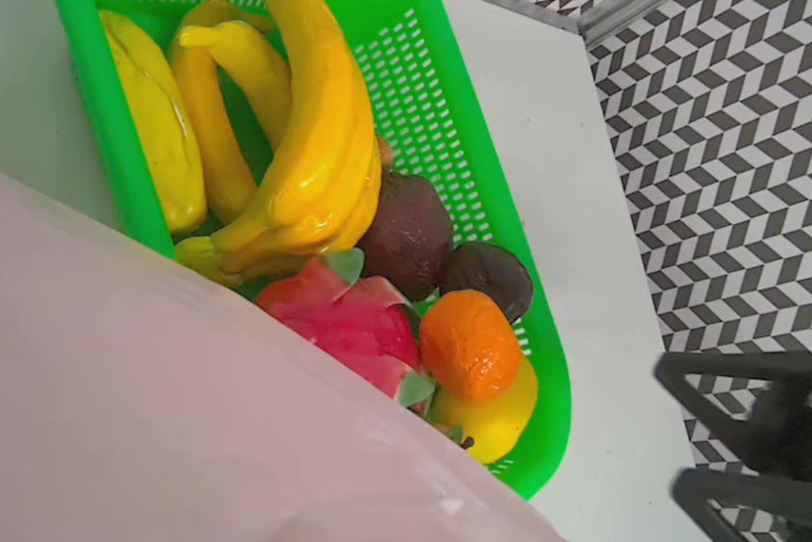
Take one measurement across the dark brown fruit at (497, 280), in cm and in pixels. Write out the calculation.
Physical size ≈ 6.0 cm
Edge pixels: (446, 258), (533, 296)
Apparent size = √((533 − 446)² + (296 − 258)²) = 95 px
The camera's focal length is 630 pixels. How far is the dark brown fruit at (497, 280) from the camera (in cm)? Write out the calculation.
Distance = focal length × physical size ÷ apparent size = 630 × 6.0 ÷ 95 = 39.8 cm
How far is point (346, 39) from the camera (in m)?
0.485
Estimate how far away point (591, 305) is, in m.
0.669
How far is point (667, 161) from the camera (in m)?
0.783
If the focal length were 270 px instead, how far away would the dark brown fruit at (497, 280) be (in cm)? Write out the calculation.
Distance = focal length × physical size ÷ apparent size = 270 × 6.0 ÷ 95 = 17.1 cm
